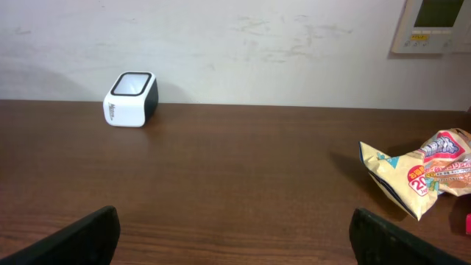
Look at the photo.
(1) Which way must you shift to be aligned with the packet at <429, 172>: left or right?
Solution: right
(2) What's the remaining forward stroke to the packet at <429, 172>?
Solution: 194 mm
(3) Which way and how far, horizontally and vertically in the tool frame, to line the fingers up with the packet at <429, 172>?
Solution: right by 260 mm, down by 109 mm
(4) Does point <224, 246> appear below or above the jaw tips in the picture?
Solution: below
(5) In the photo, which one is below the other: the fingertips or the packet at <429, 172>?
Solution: the fingertips
